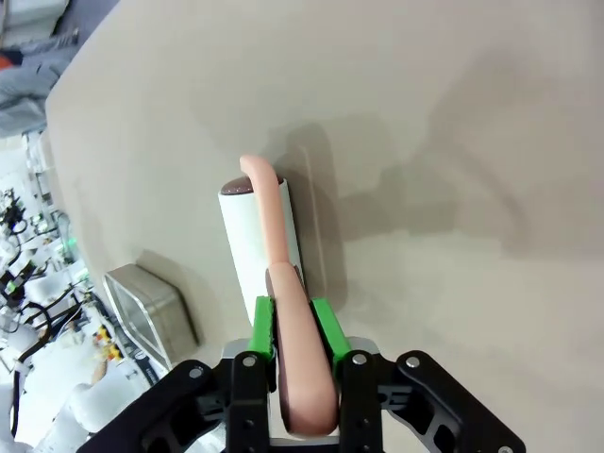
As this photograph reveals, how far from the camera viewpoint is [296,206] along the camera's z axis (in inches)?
9.12

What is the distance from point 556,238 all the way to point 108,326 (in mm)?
2180

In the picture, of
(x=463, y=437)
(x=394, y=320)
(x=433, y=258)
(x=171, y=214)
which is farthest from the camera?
(x=171, y=214)

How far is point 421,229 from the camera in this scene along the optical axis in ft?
0.584

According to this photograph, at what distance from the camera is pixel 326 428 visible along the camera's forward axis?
0.330ft

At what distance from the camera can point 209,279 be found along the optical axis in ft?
1.161

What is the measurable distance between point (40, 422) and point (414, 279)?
3.664 m

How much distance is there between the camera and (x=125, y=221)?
18.67 inches

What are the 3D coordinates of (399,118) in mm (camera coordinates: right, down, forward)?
(49, -58, 162)

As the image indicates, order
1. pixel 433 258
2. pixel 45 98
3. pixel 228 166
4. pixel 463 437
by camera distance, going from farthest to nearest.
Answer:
pixel 45 98, pixel 228 166, pixel 433 258, pixel 463 437

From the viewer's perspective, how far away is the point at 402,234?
18.7cm

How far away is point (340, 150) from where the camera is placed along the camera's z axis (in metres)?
0.193

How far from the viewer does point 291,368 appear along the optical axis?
0.115 m

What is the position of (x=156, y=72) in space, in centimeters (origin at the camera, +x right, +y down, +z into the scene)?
(-14.2, -15.6, 28.5)

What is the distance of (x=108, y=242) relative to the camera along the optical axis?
1.921ft

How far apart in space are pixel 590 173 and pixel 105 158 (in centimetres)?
55.0

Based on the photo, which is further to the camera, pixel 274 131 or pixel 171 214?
pixel 171 214

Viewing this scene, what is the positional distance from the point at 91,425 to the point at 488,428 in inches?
37.47

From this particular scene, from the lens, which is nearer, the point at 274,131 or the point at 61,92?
the point at 274,131

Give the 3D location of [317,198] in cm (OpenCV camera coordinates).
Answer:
(0.9, -2.2, 21.8)

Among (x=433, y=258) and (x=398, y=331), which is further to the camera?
(x=398, y=331)

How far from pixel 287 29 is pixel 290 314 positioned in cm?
16.2

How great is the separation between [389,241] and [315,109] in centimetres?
8.8
